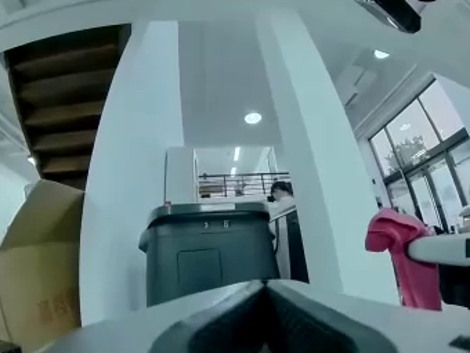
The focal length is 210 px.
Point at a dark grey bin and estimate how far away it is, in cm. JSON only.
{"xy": [196, 247], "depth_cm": 74.3}
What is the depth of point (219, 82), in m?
3.90
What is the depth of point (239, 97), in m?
4.34
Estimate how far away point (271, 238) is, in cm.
93.4
